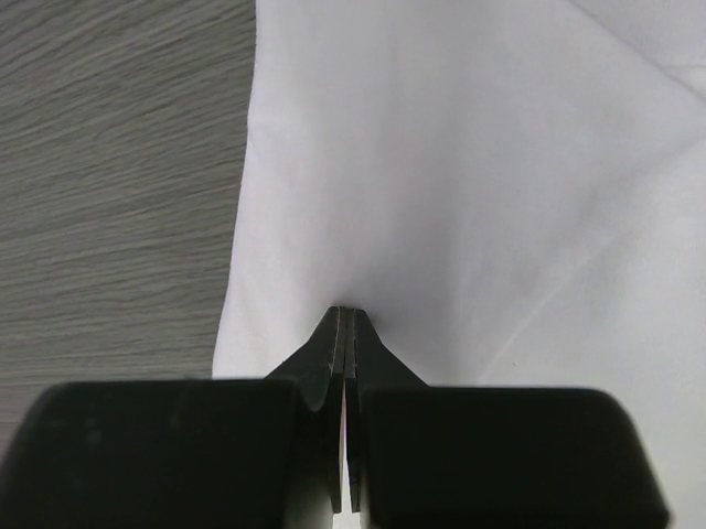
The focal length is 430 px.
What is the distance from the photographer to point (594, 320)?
0.420 ft

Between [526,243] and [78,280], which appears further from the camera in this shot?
[78,280]

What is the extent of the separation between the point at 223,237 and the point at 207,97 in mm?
49

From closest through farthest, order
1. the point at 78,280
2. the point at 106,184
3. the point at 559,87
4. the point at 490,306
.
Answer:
1. the point at 559,87
2. the point at 490,306
3. the point at 106,184
4. the point at 78,280

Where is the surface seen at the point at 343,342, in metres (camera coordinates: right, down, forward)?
(-0.003, 0.020, 0.108)

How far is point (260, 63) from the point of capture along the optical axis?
0.138m

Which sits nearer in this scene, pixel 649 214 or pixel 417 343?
pixel 649 214

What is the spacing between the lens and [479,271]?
0.443 feet

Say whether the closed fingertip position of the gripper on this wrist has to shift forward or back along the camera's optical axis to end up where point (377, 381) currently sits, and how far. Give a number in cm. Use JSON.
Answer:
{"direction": "back", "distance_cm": 6.7}

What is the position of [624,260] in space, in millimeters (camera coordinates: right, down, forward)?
(76, -1, 120)

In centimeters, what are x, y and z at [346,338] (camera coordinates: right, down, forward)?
(-0.2, 1.9, 11.1)

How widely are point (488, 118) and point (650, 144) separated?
0.137ft

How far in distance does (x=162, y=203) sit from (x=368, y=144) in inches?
3.40

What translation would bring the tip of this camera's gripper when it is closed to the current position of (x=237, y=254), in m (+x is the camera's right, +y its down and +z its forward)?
(-0.041, -0.022, 0.012)

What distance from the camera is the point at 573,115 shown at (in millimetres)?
115

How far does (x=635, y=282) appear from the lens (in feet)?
0.397

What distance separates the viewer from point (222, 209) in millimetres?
159

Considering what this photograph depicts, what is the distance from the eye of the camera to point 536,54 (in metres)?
0.113

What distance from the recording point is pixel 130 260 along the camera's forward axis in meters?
0.180

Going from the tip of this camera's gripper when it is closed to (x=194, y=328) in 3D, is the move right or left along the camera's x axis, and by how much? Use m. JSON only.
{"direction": "left", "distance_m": 0.064}

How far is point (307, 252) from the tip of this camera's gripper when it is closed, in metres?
0.026

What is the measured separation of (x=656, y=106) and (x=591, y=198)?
0.027 meters

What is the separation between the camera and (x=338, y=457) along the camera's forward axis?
0.237 feet

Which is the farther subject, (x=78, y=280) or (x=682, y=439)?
(x=78, y=280)

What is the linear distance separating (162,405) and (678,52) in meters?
0.134

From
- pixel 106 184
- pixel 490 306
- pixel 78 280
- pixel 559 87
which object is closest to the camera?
pixel 559 87

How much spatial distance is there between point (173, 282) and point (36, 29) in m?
0.108
